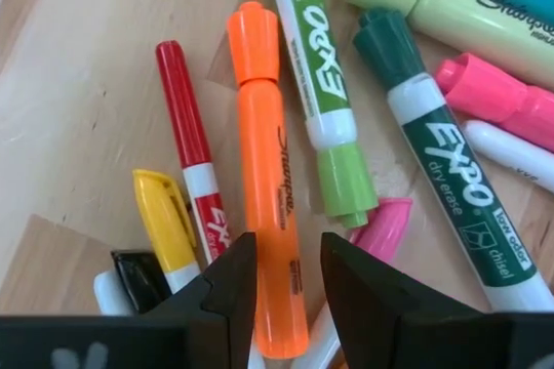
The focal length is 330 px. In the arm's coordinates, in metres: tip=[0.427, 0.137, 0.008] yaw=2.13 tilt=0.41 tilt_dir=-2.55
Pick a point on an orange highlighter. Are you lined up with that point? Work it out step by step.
Orange highlighter: at (281, 327)
Going straight down, the gripper lands at: (288, 242)
Offset right in the picture ≈ -0.002 m
Offset up in the picture ≈ -0.028 m
Picture right, in the arm's axes = (cos(yaw), sin(yaw)) = (cos(2.13), sin(2.13)) = (-0.531, 0.848)
Picture up, in the arm's axes = (-sin(yaw), cos(yaw)) = (-0.848, -0.531)
Move = offset right · picture right + offset up · picture up = -0.002 · (-0.531, 0.848) + (-0.028) · (-0.848, -0.531) = (0.025, 0.013) m
Goal = tip + move = (0.427, 0.137) + (0.025, 0.013) = (0.452, 0.150) m
Distance to move = √(0.025² + 0.013²) = 0.028 m
Lined up (within 0.02 m)? 0.028 ≥ 0.02, so no
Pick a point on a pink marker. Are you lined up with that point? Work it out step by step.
Pink marker: at (529, 112)
Going straight down, the gripper lands at: (288, 242)
Offset right in the picture ≈ 0.083 m
Offset up in the picture ≈ 0.045 m
Picture right, in the arm's axes = (cos(yaw), sin(yaw)) = (cos(2.13), sin(2.13)) = (-0.531, 0.848)
Picture up, in the arm's axes = (-sin(yaw), cos(yaw)) = (-0.848, -0.531)
Move = offset right · picture right + offset up · picture up = 0.083 · (-0.531, 0.848) + 0.045 · (-0.848, -0.531) = (-0.082, 0.046) m
Goal = tip + move = (0.427, 0.137) + (-0.082, 0.046) = (0.345, 0.183) m
Distance to move = √((-0.082)² + 0.046²) = 0.094 m
Lined up (within 0.02 m)? 0.094 ≥ 0.02, so no
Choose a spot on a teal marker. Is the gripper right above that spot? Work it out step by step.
Teal marker: at (516, 288)
Going straight down, the gripper lands at: (288, 242)
Offset right in the picture ≈ 0.075 m
Offset up in the picture ≈ -0.015 m
Picture right, in the arm's axes = (cos(yaw), sin(yaw)) = (cos(2.13), sin(2.13)) = (-0.531, 0.848)
Picture up, in the arm's axes = (-sin(yaw), cos(yaw)) = (-0.848, -0.531)
Move = offset right · picture right + offset up · picture up = 0.075 · (-0.531, 0.848) + (-0.015) · (-0.848, -0.531) = (-0.027, 0.072) m
Goal = tip + move = (0.427, 0.137) + (-0.027, 0.072) = (0.400, 0.209) m
Distance to move = √((-0.027)² + 0.072²) = 0.077 m
Lined up (within 0.02 m)? 0.077 ≥ 0.02, so no
